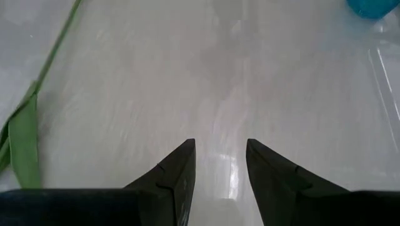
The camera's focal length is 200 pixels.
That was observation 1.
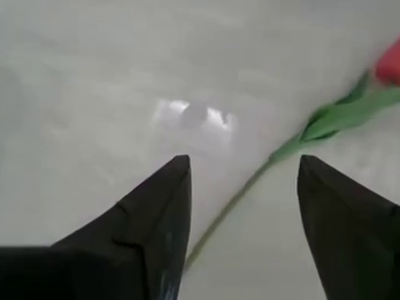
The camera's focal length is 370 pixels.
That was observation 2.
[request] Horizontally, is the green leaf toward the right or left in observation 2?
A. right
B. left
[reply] A
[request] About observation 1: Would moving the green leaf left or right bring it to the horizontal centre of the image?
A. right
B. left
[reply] A
